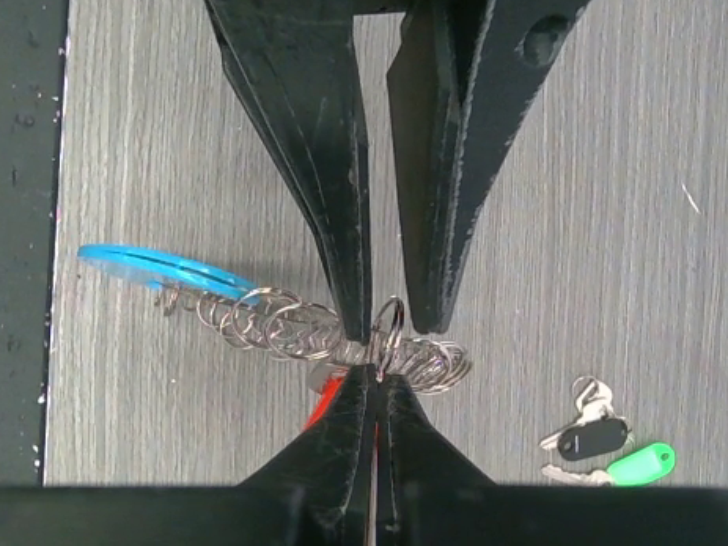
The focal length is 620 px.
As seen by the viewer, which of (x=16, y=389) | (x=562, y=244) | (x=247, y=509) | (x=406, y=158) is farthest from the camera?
(x=562, y=244)

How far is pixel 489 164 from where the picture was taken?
0.12m

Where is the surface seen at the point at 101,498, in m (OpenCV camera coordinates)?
(-0.015, 0.012, 0.034)

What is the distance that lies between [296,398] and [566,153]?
0.22 m

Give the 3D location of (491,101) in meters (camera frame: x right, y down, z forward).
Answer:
(0.022, -0.029, 0.107)

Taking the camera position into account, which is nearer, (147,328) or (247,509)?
(247,509)

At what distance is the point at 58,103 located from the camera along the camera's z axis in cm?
30.1

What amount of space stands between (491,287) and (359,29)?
16.0 centimetres

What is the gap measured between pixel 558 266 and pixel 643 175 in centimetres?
8.4

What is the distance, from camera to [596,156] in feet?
1.24

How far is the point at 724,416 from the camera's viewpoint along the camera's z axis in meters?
0.40

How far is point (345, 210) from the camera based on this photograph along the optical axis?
0.394 feet

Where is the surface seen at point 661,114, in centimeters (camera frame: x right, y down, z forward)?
(19.0, -10.1, 39.0)

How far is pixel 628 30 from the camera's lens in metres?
0.38

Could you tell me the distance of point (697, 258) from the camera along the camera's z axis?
0.40 meters

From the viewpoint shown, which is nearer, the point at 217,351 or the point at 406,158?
the point at 406,158

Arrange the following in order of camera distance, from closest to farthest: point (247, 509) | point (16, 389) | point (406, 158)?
point (247, 509) < point (406, 158) < point (16, 389)

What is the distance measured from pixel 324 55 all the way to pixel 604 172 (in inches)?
12.79

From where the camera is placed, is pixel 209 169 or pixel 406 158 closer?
pixel 406 158

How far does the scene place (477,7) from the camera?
9.5cm

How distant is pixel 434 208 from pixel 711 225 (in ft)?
1.15

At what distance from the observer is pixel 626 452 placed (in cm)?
38.1
